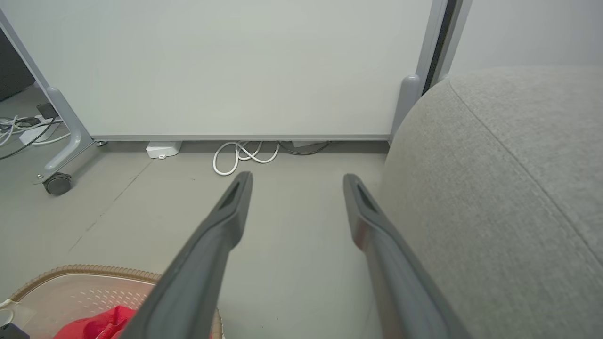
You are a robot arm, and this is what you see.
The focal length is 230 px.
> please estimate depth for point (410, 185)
~25.4cm.
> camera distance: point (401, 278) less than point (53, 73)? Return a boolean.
True
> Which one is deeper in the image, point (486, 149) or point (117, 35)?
Point (117, 35).
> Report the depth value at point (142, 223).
~54.0cm.
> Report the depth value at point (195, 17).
~47.5cm.
